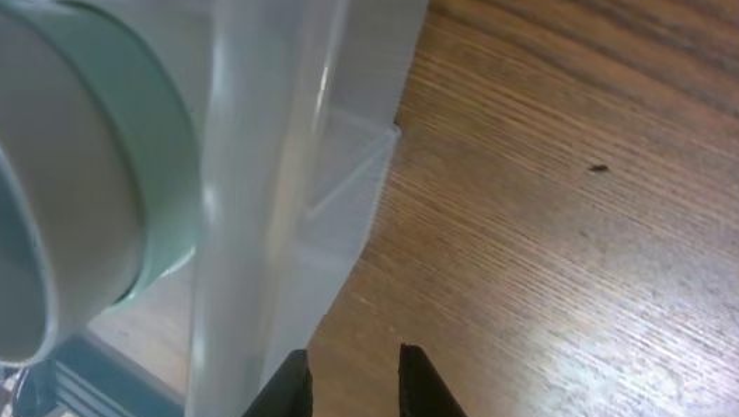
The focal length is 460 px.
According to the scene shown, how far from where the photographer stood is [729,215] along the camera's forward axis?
157 mm

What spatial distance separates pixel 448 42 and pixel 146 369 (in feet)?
0.99

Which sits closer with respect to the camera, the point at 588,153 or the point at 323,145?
the point at 588,153

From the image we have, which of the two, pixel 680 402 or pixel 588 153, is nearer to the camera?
pixel 588 153

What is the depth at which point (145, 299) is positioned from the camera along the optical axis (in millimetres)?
289

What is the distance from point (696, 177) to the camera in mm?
156

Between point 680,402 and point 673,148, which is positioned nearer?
point 673,148

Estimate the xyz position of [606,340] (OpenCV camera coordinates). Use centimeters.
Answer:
(9.6, 5.4, 19.0)

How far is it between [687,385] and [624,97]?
11.8cm

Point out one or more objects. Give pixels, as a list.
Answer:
- cup (25, 195)
- wall (278, 122)

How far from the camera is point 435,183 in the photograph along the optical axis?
0.19m

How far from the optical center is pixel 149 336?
0.994ft

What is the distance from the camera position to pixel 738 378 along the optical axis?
0.581 feet

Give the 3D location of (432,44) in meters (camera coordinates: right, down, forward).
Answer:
(0.023, -0.061, 0.169)

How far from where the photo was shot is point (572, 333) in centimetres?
19.4

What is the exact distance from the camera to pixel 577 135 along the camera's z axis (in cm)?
16.4

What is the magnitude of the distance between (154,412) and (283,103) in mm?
274

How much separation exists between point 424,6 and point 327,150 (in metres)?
0.07
